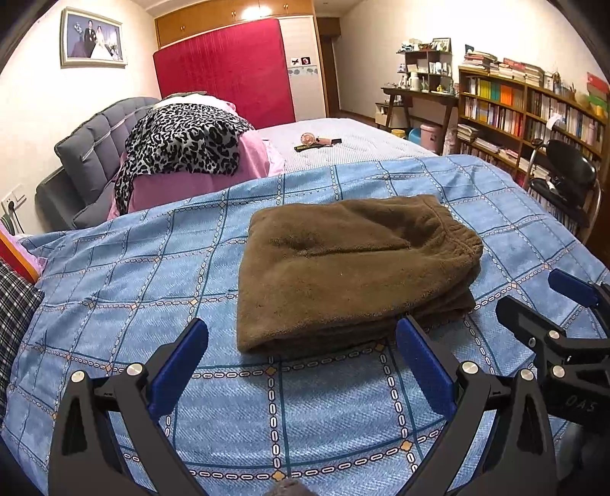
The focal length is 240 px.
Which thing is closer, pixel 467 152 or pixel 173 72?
pixel 467 152

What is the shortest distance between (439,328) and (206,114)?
121.6 centimetres

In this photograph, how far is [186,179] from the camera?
83.0 centimetres

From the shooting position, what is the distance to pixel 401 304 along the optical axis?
0.22 metres

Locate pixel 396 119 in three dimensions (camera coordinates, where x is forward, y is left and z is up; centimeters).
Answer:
(285.4, -138.1, 193.4)

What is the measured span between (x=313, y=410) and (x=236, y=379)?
0.317 ft

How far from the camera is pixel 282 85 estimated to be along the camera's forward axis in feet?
8.83

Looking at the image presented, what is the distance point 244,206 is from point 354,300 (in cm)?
37.5

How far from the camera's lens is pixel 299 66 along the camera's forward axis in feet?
9.25

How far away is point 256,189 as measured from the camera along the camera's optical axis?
0.54 meters

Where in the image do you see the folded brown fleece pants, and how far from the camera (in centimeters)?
[350, 267], 26.2 centimeters

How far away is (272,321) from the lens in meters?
0.23

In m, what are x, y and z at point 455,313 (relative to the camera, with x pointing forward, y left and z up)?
(0.267, -0.211, -0.085)

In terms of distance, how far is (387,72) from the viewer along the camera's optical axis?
2783 mm

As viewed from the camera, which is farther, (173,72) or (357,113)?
(357,113)

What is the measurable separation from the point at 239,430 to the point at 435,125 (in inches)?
126.37

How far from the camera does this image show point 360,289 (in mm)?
236
